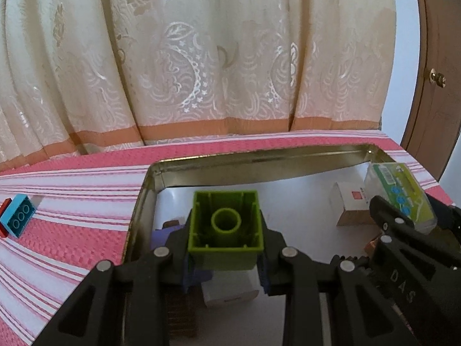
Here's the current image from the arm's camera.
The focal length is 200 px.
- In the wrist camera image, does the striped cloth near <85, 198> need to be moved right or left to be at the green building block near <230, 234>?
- Right
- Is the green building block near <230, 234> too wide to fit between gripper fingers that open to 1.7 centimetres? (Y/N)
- Y
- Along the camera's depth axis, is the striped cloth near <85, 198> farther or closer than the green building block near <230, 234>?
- Farther
